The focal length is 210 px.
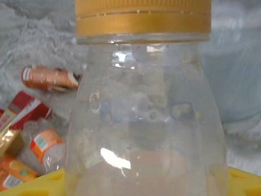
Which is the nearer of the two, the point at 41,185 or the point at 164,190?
the point at 164,190

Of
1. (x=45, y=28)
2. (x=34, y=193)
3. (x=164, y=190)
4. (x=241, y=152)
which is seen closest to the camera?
(x=164, y=190)

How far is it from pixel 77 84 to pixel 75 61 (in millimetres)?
101

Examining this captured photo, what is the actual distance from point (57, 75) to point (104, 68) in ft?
1.484

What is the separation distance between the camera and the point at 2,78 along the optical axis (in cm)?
60.2

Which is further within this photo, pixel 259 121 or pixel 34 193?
pixel 259 121

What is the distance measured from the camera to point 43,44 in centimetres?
62.0

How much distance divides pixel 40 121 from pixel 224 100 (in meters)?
0.351

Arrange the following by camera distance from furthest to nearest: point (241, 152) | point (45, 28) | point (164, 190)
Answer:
point (45, 28) > point (241, 152) > point (164, 190)

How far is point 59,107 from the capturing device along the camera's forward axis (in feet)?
1.655

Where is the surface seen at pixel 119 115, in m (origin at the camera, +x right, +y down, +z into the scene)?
(-0.003, 0.004, 0.055)

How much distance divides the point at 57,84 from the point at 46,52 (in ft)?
0.548

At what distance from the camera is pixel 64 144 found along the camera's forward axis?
419mm

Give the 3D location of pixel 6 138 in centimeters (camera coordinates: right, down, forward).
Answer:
(-24.3, 7.9, 43.5)

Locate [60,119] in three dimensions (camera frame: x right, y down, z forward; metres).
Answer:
(-0.157, 0.047, 0.490)

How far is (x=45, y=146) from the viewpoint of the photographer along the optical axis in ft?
1.311

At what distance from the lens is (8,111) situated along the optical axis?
45.2 centimetres

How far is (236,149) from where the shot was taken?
363mm

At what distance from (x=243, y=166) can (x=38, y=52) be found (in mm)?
574

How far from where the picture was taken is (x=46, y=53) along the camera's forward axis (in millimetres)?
600

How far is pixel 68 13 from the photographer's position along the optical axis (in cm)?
65.5

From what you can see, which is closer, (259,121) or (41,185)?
(41,185)

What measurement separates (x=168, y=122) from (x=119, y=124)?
0.041 feet
